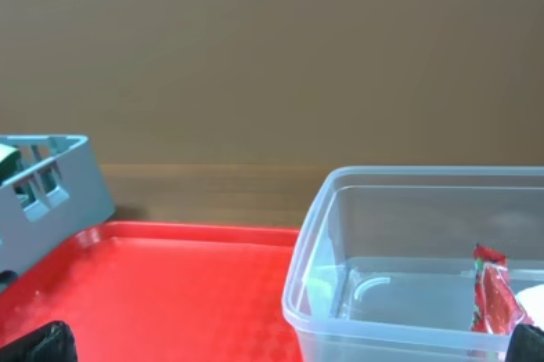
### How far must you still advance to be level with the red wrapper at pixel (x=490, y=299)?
16.7cm more.

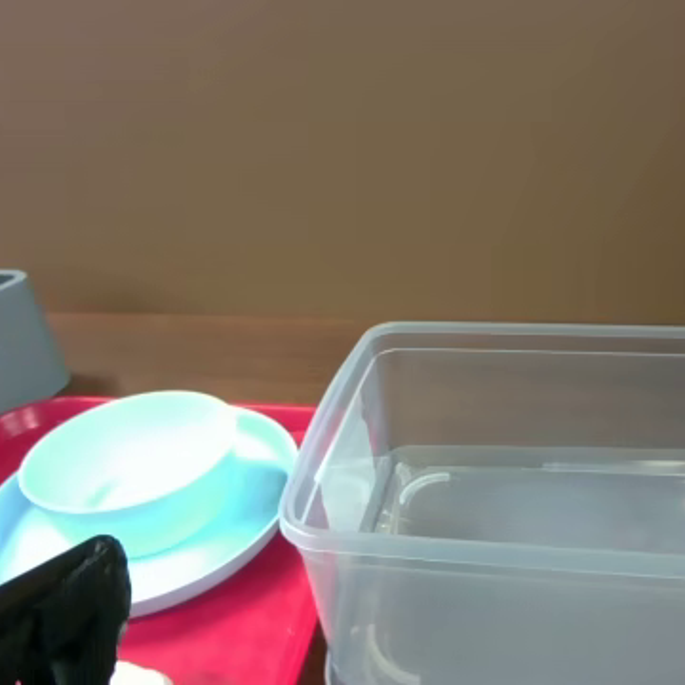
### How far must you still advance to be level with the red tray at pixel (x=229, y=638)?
13.9cm more.

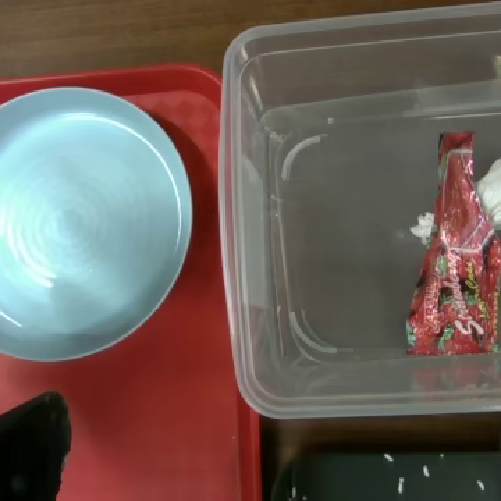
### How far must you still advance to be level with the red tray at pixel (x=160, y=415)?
15.0cm more.

